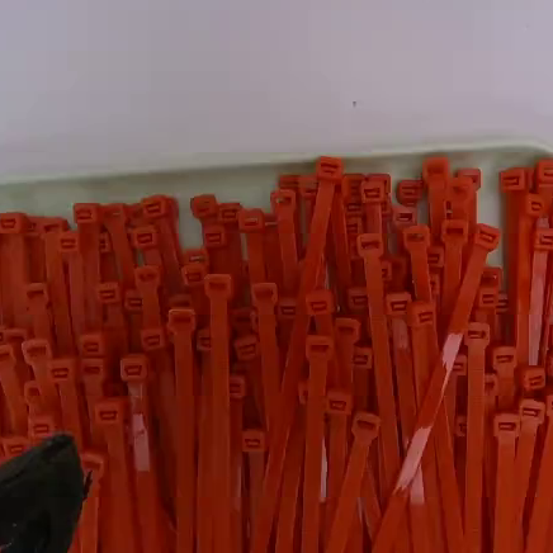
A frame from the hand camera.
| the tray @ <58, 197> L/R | Left |
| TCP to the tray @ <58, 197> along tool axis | 116 mm |
